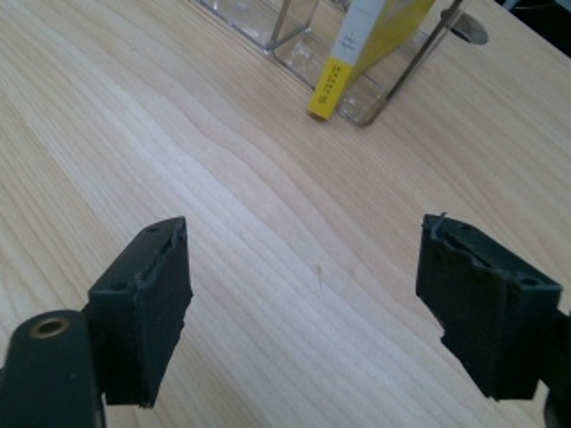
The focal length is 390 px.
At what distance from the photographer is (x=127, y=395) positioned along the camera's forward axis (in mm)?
70

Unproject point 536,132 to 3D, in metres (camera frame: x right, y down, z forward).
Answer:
(0.193, -0.063, 0.304)

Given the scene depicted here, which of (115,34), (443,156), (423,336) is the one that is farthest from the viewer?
(443,156)

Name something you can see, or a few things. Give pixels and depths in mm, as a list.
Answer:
- rack (288, 27): 272 mm

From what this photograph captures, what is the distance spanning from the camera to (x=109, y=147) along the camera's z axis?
185 mm

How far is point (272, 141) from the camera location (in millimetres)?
218

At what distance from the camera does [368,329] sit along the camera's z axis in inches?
7.18

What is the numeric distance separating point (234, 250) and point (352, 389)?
79 millimetres

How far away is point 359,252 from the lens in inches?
7.93

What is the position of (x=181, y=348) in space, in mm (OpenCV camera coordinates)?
(-42, 54, 153)

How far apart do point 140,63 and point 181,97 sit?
0.032m

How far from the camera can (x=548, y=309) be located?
68 mm

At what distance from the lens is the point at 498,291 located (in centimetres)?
7.1

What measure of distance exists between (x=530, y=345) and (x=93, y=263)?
0.151 m

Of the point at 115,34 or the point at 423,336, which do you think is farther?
the point at 115,34

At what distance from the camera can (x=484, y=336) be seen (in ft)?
0.246

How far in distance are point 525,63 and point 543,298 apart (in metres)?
0.366

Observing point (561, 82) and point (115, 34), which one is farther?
point (561, 82)
